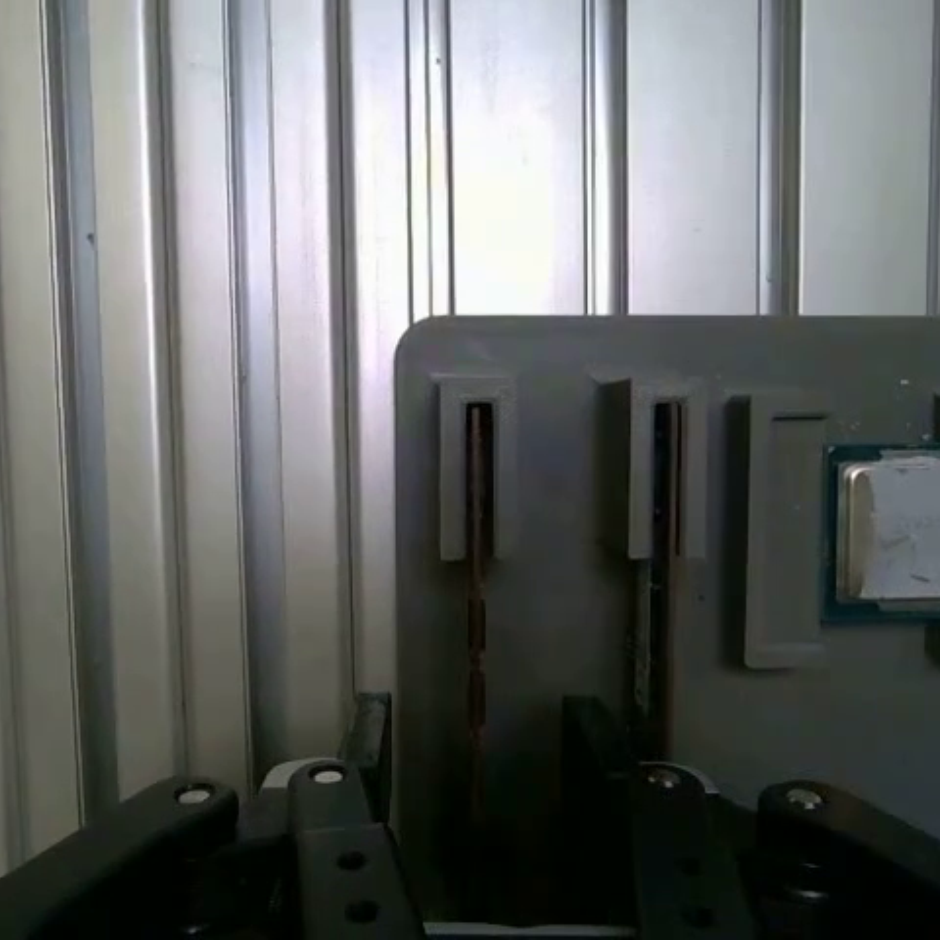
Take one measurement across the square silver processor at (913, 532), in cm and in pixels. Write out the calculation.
Physical size: about 3.1 cm
Edge pixels: (913, 455), (913, 604)
Size in pixels = 604 - 455 = 149 px
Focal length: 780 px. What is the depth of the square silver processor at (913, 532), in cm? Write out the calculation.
Depth = focal length * physical size / size in pixels = 780 * 3.1 / 149 = 16.2 cm
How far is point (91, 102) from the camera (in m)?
0.17
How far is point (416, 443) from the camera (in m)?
0.17
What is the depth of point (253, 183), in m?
0.17
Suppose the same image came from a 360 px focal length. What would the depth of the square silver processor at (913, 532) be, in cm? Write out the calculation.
Depth = focal length * physical size / size in pixels = 360 * 3.1 / 149 = 7.5 cm
